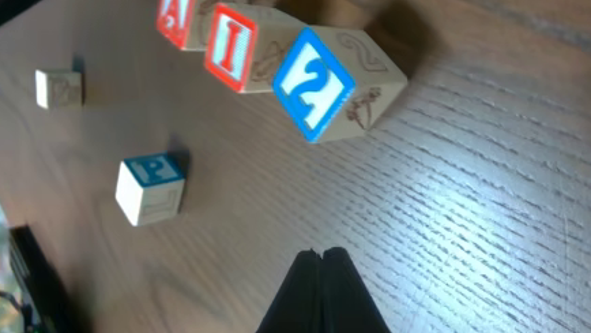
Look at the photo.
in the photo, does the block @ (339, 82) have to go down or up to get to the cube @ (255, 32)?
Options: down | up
up
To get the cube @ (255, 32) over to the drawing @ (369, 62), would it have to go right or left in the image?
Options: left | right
right
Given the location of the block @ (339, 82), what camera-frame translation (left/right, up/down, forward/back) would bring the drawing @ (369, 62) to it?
1.1 cm to the left, 0.8 cm down, 1.0 cm back
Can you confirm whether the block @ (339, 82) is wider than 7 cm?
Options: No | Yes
No
